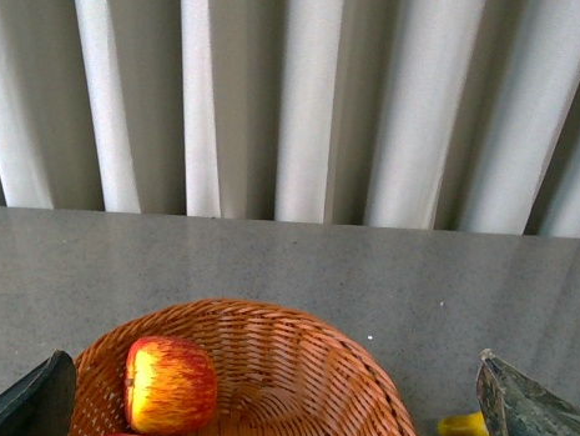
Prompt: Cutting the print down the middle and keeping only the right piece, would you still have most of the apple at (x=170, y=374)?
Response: no

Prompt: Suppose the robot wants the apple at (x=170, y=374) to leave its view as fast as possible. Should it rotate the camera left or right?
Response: right

